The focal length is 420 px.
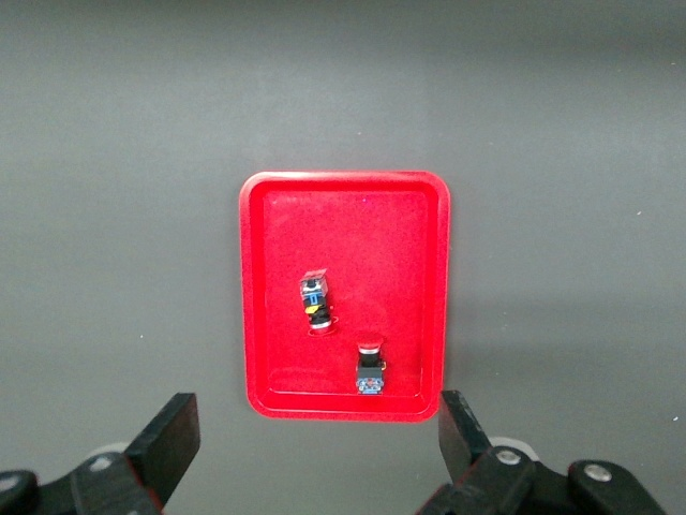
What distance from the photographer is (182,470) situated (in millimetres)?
139

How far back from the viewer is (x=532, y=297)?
54.9 cm

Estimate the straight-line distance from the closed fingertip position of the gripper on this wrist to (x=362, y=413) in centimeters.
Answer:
42.4

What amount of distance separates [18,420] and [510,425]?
726 millimetres

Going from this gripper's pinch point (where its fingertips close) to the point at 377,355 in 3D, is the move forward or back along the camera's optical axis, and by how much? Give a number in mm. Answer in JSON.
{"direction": "forward", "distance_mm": 383}

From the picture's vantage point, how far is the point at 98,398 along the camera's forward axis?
2.001ft

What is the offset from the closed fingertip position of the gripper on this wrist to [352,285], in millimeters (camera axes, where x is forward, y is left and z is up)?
(397, -18, 30)

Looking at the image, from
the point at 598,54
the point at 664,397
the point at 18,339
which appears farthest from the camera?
the point at 18,339

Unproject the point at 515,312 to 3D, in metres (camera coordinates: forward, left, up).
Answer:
(0.553, -0.225, -0.068)

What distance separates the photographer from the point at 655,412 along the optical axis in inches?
22.05

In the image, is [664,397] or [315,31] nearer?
[315,31]

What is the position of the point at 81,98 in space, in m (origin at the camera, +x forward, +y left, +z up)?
(0.546, 0.351, 0.217)

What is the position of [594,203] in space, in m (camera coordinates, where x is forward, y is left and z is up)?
(0.526, -0.316, 0.075)

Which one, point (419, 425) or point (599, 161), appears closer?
point (599, 161)

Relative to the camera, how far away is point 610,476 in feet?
0.309

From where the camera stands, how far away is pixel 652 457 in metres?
0.570

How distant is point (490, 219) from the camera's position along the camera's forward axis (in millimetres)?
537

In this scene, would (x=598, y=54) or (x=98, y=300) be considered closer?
(x=598, y=54)

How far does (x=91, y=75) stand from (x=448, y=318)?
1.874 feet

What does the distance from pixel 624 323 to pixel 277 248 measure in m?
0.472

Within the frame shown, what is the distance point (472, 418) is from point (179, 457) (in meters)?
0.096

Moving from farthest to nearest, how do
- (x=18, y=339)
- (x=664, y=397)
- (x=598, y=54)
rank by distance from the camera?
1. (x=18, y=339)
2. (x=664, y=397)
3. (x=598, y=54)

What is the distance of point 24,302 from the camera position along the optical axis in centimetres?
59.4

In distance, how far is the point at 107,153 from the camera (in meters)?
0.555

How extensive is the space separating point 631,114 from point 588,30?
0.114 meters

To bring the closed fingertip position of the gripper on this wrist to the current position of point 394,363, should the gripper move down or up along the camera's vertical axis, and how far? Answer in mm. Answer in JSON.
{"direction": "down", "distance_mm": 77}

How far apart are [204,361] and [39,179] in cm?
33.7
